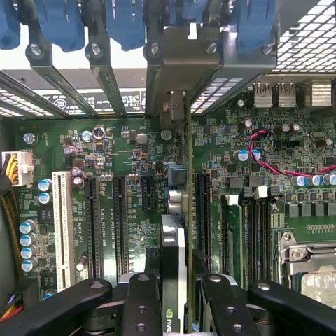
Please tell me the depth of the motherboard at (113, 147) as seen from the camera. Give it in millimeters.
204 mm.
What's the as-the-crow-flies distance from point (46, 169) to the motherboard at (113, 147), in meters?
0.052 m.
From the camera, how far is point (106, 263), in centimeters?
20.4 cm.
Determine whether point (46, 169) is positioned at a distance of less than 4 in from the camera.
No.
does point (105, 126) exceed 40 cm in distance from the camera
No.
